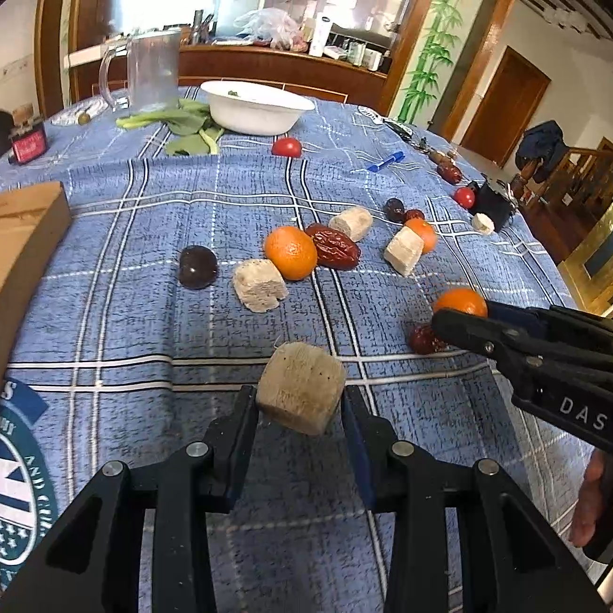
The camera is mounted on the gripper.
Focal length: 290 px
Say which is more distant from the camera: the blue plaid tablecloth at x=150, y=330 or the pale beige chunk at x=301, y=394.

The blue plaid tablecloth.

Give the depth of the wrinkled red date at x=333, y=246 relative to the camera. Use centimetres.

19 cm.

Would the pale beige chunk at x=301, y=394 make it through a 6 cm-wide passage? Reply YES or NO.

YES.

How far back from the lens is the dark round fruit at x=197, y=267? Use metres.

0.16 m.

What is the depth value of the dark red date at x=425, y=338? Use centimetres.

17 cm.

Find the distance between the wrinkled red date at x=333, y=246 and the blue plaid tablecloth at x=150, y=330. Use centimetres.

13 cm.

